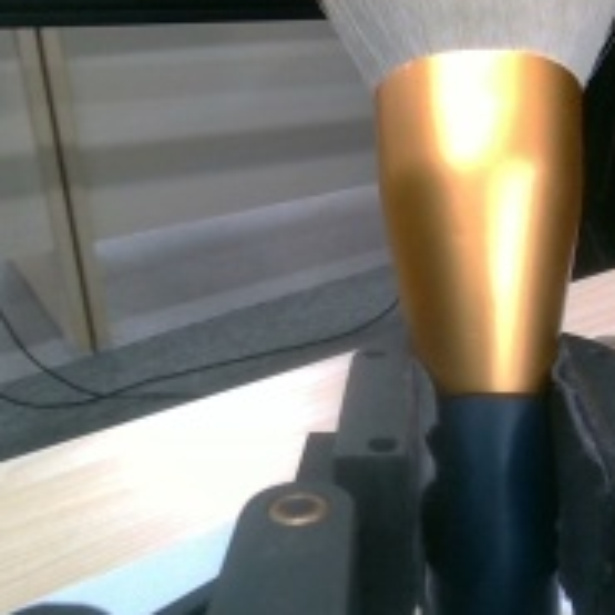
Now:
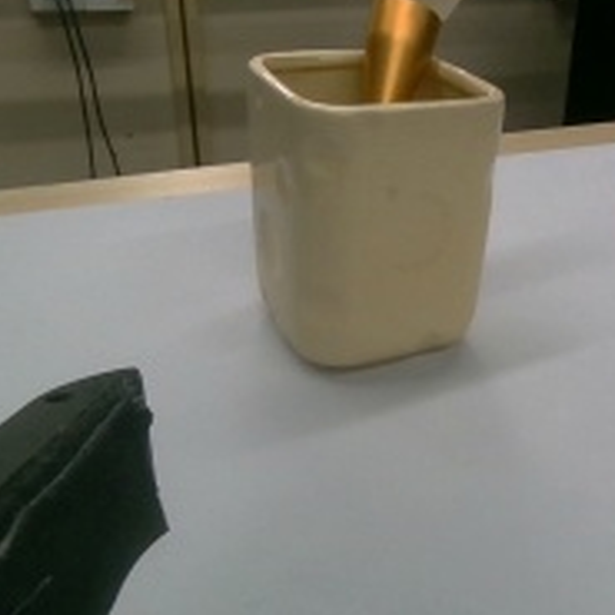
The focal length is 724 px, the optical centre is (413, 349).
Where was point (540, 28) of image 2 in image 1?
hidden
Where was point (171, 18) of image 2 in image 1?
[27, 64]
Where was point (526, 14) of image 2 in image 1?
hidden
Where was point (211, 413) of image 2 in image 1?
out of view
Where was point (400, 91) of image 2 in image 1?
out of view
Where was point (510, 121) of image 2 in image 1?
hidden
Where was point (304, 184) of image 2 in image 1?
out of view
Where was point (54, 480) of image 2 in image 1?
on the gripper
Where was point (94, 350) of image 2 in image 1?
out of view
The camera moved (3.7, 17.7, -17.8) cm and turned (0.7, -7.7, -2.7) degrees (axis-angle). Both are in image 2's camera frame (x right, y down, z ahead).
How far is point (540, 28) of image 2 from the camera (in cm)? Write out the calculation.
Match in image 1: hidden, so can't triangulate
Depth by eye ≈ 183.2 cm
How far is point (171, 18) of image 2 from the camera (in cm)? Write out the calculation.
Match in image 1: (27, 64)
Lens distortion: small
Without the rotation = (27, 64) rotated by (-0.7, 7.7, 2.7) degrees = (158, 76)
Disparity in y = 76 - 18 = 58 px
Pixels from centre = 76 - 349 = -273 px
Depth = (focal length · move down - pixels from centre · move ahead) / disparity = (724 · 17.7 - (-273) · (-17.8)) / 58 = (12814.8 - 4859.4) / 58 = 7955.4 / 58 = 137.2 cm
